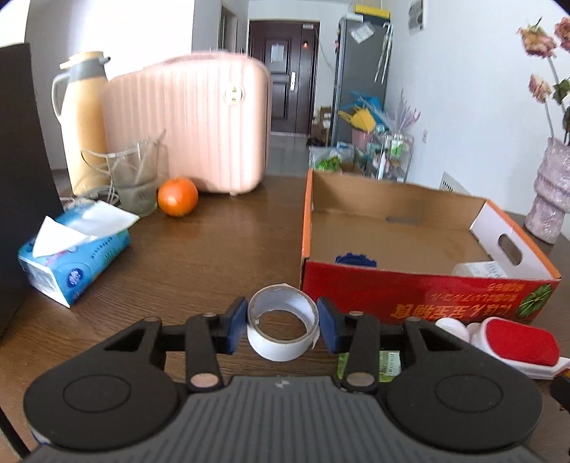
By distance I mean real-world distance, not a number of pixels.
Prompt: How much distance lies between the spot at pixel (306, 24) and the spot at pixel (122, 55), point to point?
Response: Roughly 2989 millimetres.

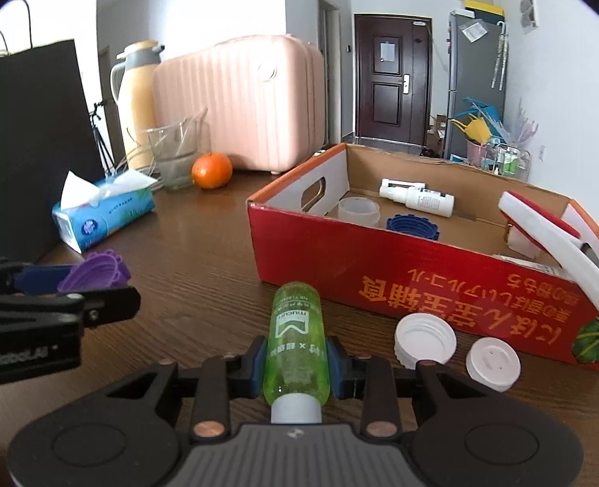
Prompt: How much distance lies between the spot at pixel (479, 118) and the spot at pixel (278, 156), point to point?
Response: Roughly 2315 millimetres.

